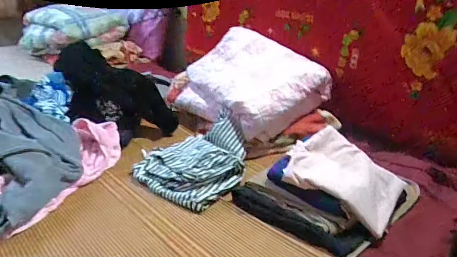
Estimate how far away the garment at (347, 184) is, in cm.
76.2
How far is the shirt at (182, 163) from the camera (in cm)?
90.3
